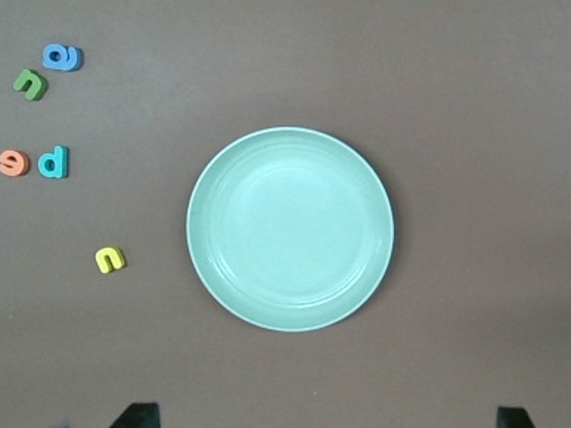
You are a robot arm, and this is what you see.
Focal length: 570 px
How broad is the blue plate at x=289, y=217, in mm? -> 199 mm.
